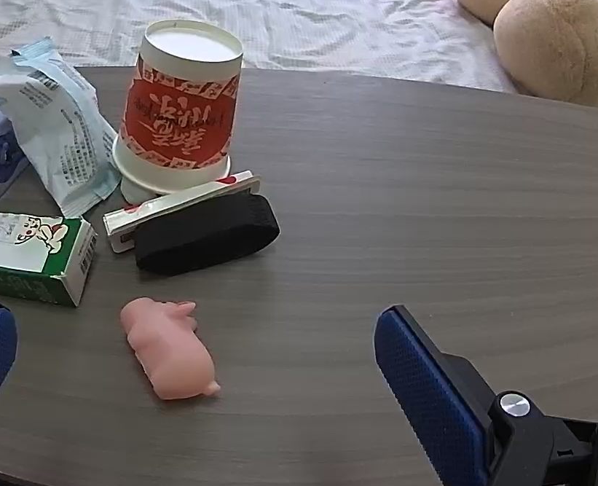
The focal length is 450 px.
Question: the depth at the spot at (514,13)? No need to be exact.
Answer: 0.50 m

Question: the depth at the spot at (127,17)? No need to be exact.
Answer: 0.57 m

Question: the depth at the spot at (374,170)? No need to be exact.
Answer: 0.29 m

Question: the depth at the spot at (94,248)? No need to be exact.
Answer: 0.22 m

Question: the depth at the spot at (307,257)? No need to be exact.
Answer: 0.24 m

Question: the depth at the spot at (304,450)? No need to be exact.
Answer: 0.18 m

